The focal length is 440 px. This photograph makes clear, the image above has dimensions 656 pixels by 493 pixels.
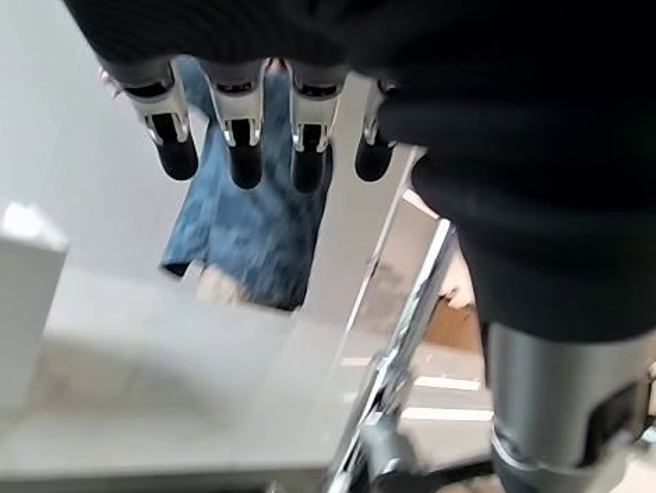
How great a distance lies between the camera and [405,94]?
0.214 ft

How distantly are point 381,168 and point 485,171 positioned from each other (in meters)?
0.139

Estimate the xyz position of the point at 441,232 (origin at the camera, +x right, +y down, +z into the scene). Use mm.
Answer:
(103, -12, 407)

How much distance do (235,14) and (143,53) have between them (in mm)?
21

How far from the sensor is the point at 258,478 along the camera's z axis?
13.63 inches

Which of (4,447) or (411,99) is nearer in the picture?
(411,99)

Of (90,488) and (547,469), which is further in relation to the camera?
(90,488)

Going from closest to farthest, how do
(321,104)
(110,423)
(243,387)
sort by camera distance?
(321,104) → (110,423) → (243,387)

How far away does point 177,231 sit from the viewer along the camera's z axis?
116.6 centimetres

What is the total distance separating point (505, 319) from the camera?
0.084 meters

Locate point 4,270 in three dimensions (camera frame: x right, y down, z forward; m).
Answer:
(-0.230, 0.017, 0.300)

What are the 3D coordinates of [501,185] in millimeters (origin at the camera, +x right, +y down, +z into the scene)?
(25, -9, 65)

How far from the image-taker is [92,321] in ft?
1.848

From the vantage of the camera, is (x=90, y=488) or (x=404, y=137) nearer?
(x=404, y=137)

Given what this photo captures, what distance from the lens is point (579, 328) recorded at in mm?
78

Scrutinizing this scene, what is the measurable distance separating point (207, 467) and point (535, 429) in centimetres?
31.6

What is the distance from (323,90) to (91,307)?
1.970ft

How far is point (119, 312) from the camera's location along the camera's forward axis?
0.654 meters

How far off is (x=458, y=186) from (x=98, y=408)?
1.304ft

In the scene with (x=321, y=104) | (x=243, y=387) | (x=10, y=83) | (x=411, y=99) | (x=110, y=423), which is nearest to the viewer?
(x=411, y=99)

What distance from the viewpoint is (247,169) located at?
0.195 meters

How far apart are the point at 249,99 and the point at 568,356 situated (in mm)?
127

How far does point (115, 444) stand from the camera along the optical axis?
1.059 ft
